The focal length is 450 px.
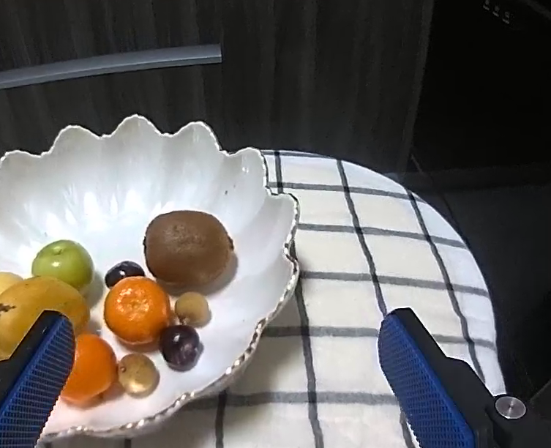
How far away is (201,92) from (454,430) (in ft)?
2.787

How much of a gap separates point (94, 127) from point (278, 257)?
0.715 metres

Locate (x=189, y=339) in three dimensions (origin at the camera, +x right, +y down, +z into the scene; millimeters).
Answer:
(-55, 76, 284)

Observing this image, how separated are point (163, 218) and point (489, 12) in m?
0.570

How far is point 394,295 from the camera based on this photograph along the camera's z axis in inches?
13.47

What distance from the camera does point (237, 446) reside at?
0.259 meters

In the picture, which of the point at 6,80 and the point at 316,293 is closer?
the point at 316,293

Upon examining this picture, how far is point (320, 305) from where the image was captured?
336 mm

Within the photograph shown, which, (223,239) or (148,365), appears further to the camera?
(223,239)

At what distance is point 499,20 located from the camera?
54.9 cm

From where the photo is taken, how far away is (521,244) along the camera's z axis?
0.600 metres

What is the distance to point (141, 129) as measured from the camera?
386 millimetres

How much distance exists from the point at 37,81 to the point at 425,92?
78.2cm

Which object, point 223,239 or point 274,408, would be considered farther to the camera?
point 223,239

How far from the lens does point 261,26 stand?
30.37 inches

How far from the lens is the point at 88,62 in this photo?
76.8 centimetres

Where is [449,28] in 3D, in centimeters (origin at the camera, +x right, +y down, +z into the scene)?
(31.7, -33.6, 70.5)

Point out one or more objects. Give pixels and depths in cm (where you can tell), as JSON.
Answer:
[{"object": "yellow pear-like fruit", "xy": [36, 306]}, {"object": "white scalloped bowl", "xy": [102, 185], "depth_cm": 38.9}, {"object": "green apple", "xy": [62, 260], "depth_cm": 29.7}, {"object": "kiwi", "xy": [188, 247], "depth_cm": 30.7}]
